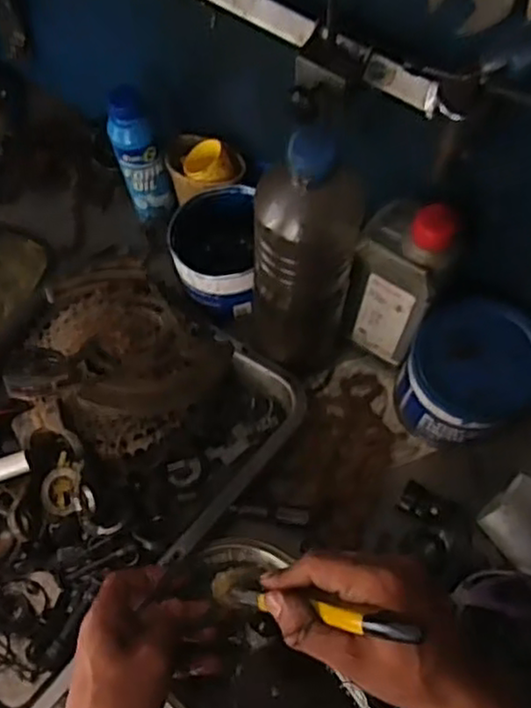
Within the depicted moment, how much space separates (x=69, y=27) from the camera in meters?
0.74

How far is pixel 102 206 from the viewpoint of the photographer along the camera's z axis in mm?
781

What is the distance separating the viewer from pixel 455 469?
642mm

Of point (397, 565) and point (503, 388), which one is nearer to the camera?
point (397, 565)

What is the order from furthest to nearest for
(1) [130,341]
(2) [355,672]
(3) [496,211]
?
1. (1) [130,341]
2. (3) [496,211]
3. (2) [355,672]

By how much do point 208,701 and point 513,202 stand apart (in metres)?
0.44

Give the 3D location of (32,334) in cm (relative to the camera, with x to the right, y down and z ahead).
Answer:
(-22.8, -1.8, 66.6)

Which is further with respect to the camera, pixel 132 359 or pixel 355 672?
pixel 132 359

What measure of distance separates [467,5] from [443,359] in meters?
0.24

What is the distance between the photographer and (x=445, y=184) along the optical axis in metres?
0.55

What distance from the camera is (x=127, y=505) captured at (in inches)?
23.16

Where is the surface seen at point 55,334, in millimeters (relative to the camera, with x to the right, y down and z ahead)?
(-202, -17, 656)

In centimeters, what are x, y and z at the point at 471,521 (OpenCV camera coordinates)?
(17.6, 14.7, 61.4)

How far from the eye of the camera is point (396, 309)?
0.61 m

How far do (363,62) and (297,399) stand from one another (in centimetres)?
25.8

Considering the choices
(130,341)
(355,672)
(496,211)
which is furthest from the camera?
(130,341)

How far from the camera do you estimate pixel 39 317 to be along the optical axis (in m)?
0.67

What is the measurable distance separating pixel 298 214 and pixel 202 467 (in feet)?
0.80

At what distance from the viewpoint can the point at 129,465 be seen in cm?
60.9

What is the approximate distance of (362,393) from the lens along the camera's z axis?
2.233 ft

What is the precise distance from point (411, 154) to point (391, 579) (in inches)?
12.92

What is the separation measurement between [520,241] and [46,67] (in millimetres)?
548

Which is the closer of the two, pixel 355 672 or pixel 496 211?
pixel 355 672
